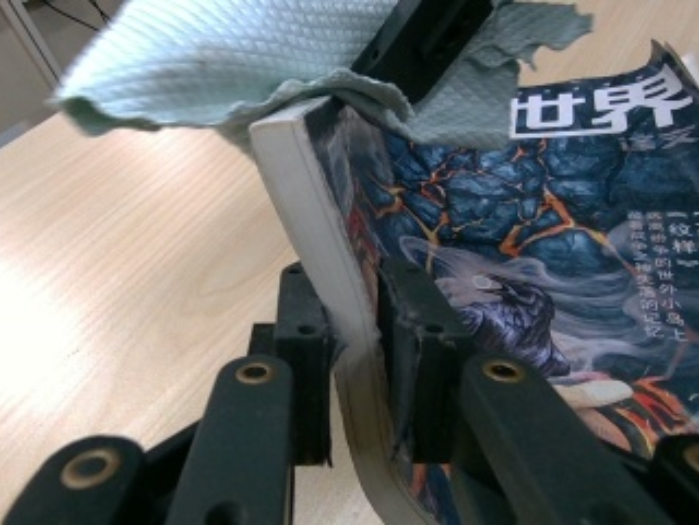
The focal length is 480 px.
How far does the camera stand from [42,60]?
1.716 meters

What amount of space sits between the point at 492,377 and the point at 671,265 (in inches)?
5.85

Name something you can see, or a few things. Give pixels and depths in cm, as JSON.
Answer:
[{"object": "book", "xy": [549, 230], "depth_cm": 20.2}, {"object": "cloth", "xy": [210, 60], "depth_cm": 10.5}]

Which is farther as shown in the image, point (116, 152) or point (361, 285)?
point (116, 152)

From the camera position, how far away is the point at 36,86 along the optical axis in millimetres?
1741

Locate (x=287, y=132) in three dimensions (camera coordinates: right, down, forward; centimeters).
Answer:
(-1.1, -2.2, 8.0)

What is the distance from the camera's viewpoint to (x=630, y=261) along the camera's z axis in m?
0.185

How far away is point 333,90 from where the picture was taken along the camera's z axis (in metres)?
0.098

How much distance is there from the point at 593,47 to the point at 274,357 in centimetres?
34.9

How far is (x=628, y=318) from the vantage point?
0.170 m

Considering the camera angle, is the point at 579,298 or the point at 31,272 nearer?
the point at 579,298

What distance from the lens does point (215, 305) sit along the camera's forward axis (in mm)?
221

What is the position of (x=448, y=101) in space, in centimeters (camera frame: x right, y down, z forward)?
(2.7, -4.4, 13.3)

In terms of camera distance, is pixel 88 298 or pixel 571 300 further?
pixel 88 298

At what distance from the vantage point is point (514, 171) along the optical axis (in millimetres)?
226

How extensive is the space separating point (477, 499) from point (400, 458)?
25 mm

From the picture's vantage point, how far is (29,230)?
0.983 ft

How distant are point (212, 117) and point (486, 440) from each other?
0.283 ft
